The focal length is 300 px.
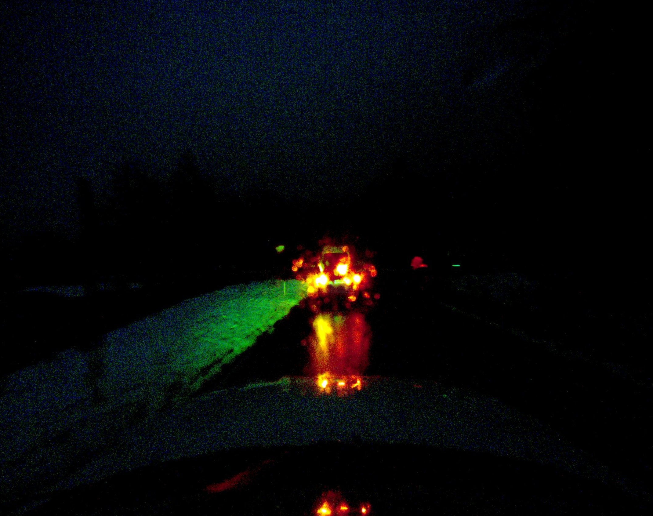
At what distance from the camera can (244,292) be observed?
1340cm

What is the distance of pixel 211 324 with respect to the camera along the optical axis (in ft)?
21.7

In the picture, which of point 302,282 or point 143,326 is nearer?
point 143,326

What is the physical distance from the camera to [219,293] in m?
13.1

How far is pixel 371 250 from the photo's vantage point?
62.6m

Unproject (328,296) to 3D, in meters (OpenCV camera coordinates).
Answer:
(0.07, 1.44, 11.09)

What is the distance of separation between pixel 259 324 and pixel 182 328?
1616 millimetres

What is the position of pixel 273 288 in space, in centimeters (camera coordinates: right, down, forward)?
(-273, 151, 1524)

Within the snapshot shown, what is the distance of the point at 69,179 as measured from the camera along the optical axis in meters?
2.85

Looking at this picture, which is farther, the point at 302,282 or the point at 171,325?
the point at 302,282

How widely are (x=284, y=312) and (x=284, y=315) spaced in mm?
136

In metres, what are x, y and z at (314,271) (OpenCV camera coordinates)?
(-0.43, 0.51, 11.16)

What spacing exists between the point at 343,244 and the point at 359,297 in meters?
8.24

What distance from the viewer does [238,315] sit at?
788 centimetres

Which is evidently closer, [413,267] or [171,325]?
[171,325]

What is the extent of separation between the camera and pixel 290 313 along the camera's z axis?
919 cm

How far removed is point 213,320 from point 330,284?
507 cm

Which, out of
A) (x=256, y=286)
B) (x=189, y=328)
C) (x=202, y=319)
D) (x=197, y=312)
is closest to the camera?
(x=189, y=328)

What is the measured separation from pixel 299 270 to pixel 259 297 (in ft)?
40.5

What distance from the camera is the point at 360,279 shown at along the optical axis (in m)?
11.1

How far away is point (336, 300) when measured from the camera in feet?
36.6

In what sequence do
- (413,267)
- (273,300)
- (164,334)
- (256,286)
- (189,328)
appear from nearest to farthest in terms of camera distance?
(164,334) < (189,328) < (273,300) < (256,286) < (413,267)

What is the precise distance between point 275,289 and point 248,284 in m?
3.32
